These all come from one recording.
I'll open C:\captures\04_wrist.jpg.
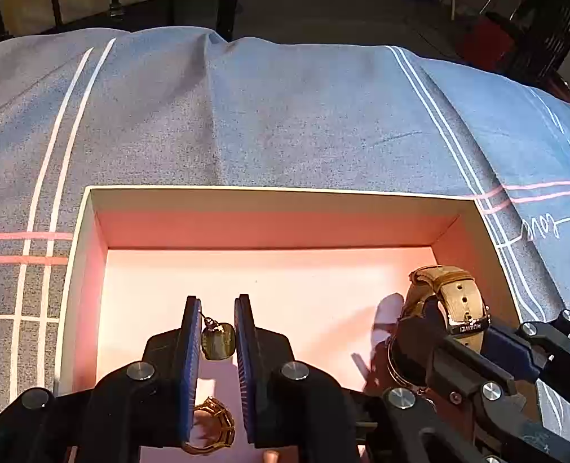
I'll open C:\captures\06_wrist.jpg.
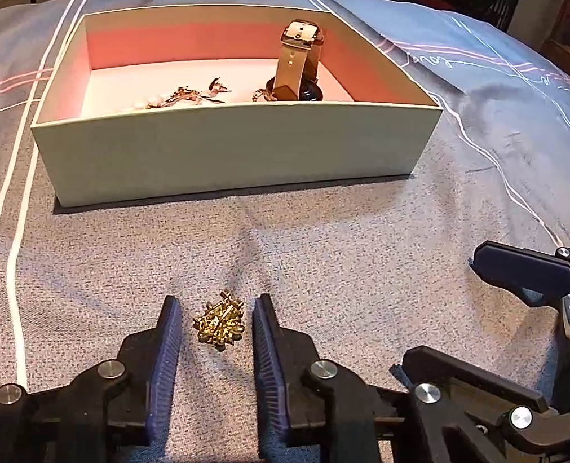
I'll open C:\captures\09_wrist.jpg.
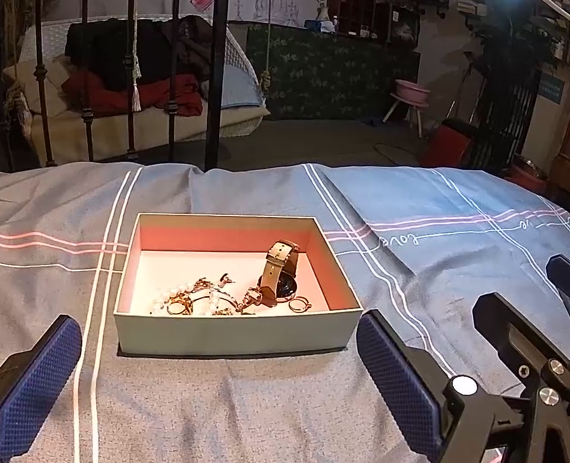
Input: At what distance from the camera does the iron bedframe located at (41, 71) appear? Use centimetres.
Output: 58.4
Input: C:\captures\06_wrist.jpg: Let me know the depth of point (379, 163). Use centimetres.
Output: 18.2
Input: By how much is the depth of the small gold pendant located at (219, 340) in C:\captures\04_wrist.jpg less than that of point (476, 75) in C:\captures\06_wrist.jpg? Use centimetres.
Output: 19.6
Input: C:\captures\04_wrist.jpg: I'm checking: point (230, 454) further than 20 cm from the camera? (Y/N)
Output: N
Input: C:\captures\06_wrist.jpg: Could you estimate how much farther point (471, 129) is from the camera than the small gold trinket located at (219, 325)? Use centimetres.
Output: 13.2
